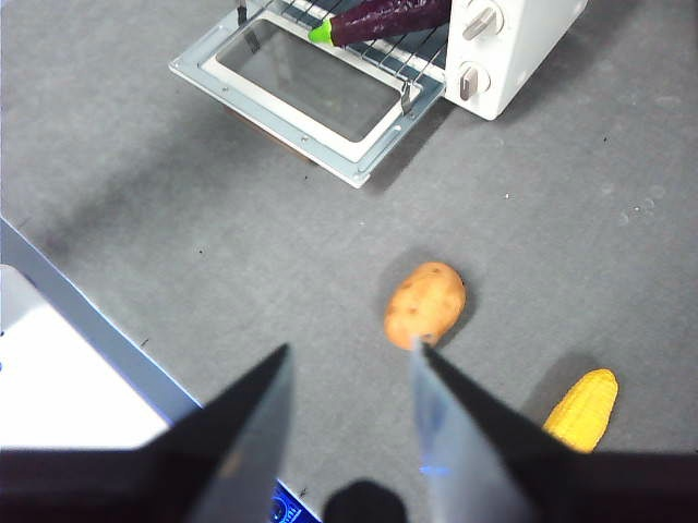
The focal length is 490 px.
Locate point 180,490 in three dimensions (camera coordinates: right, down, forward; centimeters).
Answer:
(-2.2, 2.9, 6.1)

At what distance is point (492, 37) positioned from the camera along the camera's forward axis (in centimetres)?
44.6

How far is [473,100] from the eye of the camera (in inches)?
20.88

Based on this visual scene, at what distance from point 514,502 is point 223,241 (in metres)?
0.501

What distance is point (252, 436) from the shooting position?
0.089 meters

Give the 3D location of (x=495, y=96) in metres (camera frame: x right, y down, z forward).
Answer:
(0.142, -0.169, 0.509)

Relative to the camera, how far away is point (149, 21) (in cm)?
67.8

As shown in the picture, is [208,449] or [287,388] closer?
[208,449]

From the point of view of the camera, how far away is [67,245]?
55.1 cm

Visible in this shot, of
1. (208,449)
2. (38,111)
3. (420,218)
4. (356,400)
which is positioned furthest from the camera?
(38,111)

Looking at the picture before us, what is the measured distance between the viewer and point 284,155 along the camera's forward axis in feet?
1.900

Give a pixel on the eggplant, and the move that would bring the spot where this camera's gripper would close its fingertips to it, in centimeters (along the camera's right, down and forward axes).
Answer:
[381, 21], offset (2.4, -27.3, 37.8)

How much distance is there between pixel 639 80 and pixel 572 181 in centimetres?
16.5

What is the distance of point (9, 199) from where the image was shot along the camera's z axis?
581mm

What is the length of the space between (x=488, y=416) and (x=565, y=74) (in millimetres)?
599

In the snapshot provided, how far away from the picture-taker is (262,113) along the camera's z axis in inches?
21.53

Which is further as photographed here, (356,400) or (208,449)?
(356,400)

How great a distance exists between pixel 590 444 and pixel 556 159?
0.981 feet
